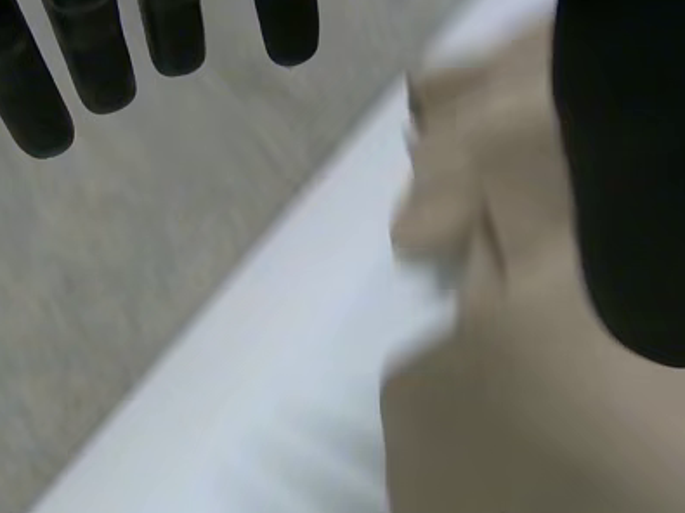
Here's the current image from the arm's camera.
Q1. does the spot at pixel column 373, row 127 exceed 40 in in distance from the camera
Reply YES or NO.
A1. NO

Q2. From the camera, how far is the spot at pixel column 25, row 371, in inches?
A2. about 20.5 in

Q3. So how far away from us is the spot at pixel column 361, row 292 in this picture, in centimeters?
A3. about 41.1 cm

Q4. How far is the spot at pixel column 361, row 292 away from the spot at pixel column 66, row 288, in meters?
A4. about 0.264 m

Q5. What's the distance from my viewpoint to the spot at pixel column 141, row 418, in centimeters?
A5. about 50.7 cm

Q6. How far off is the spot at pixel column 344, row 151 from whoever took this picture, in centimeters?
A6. about 64.1 cm

